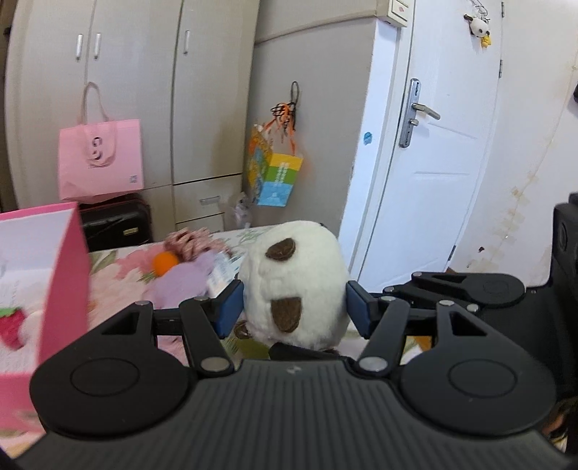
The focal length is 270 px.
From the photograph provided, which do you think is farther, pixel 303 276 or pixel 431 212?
pixel 431 212

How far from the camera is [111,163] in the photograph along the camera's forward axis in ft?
2.420

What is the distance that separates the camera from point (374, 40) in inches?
21.74

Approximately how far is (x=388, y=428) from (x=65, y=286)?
0.994 ft

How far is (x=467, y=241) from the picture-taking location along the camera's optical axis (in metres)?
1.316

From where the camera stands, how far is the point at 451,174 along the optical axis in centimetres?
99.1

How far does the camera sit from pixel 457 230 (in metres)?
1.272

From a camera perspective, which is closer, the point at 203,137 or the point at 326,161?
the point at 326,161

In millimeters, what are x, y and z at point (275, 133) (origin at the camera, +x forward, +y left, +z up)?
(893, 55, 304)

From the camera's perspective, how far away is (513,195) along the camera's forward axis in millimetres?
1033

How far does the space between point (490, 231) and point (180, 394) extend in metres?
1.589

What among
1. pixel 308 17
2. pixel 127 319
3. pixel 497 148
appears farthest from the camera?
pixel 497 148

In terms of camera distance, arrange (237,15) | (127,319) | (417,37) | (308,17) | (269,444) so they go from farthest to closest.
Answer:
1. (237,15)
2. (308,17)
3. (417,37)
4. (127,319)
5. (269,444)

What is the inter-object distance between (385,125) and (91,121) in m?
0.988

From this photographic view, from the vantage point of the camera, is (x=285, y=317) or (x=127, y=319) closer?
(x=127, y=319)

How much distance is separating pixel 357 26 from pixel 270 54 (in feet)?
1.652

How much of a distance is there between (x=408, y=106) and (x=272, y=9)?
73.8 cm

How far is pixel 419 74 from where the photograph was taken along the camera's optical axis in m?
0.665

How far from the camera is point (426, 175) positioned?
2.931 ft

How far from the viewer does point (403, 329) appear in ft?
0.256

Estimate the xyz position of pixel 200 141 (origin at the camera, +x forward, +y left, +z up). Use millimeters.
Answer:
(1054, 384, 342)

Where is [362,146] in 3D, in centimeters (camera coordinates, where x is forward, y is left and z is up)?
(69.3, -19.2, 20.4)

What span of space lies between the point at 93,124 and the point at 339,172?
838 millimetres
